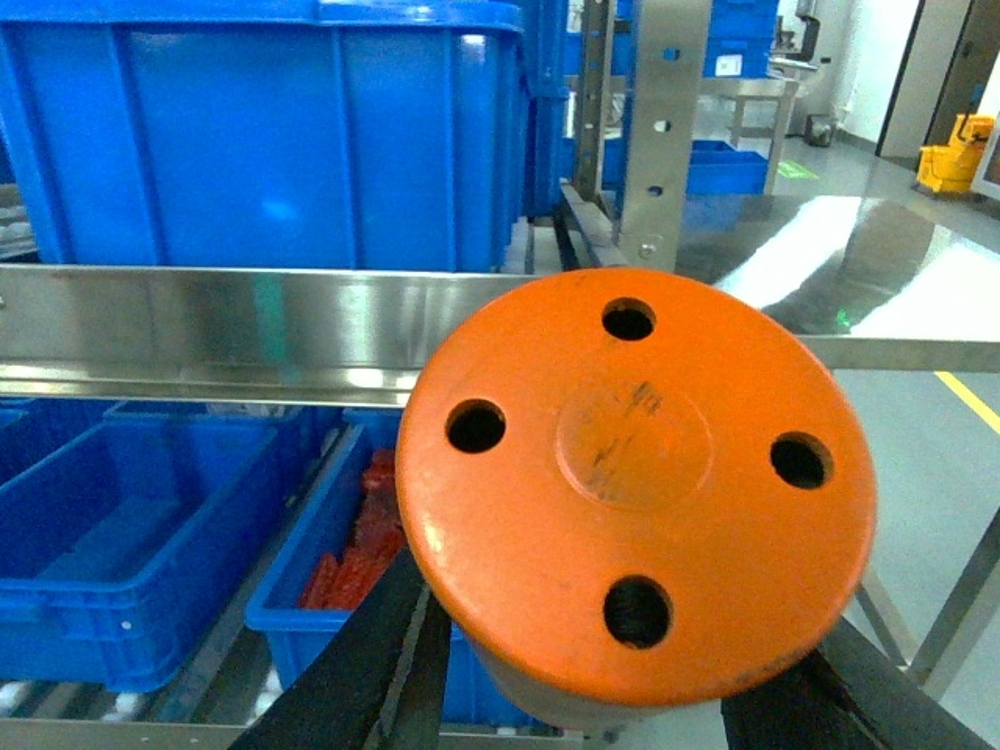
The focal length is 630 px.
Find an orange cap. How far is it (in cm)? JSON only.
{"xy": [636, 480], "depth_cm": 6.4}
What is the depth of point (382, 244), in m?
0.41
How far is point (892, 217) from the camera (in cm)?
104.7
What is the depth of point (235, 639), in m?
0.83
